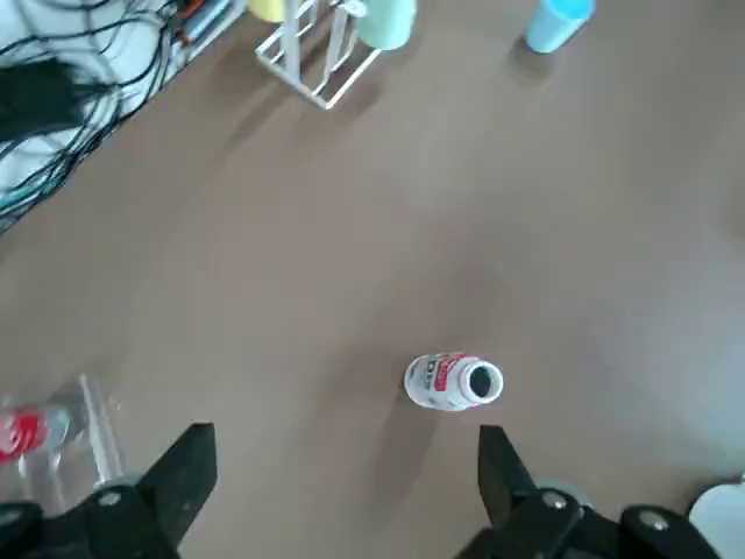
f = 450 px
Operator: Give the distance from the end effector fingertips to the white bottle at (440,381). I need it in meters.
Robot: 0.317
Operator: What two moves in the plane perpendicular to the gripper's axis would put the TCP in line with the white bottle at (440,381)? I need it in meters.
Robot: 0.070 to the right, 0.085 down
